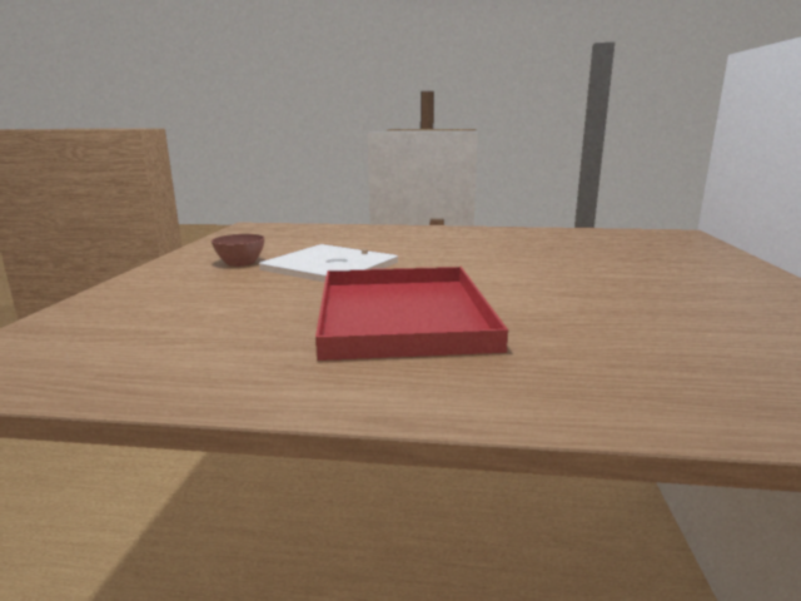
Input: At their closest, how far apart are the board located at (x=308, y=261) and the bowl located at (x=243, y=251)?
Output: 1.3 inches
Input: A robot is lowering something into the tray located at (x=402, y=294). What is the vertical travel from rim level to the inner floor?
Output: 1.1 inches
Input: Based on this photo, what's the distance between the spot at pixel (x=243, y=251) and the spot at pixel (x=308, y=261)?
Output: 5.1 inches
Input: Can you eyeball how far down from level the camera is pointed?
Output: 19 degrees
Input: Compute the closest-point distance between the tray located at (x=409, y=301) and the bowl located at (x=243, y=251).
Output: 8.5 inches
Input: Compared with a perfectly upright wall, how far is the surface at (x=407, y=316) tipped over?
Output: 90 degrees
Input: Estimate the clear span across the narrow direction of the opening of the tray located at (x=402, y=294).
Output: 9.2 inches
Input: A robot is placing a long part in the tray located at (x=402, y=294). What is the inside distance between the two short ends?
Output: 11.7 inches
